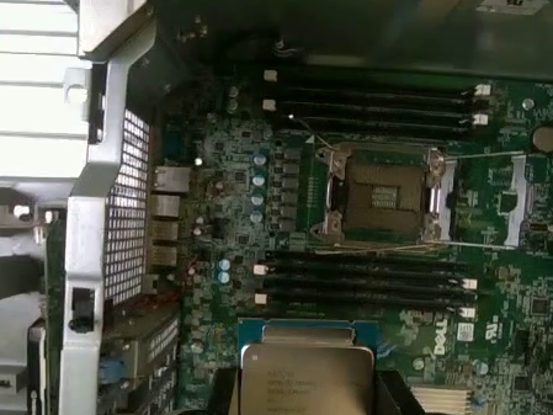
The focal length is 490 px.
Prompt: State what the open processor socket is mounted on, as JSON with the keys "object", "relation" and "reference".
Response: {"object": "processor socket", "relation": "on", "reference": "motherboard"}

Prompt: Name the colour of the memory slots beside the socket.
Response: Mostly black

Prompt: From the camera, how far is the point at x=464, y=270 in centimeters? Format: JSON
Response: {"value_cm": 35.7}

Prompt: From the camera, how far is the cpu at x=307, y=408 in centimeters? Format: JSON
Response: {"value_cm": 13.4}

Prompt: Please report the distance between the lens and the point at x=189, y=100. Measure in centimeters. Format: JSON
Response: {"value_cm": 36.4}

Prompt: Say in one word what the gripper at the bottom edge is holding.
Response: CPU

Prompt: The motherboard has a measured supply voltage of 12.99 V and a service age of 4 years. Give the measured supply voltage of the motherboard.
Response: 12.99 V

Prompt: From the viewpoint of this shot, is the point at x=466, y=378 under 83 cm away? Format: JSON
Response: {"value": true}

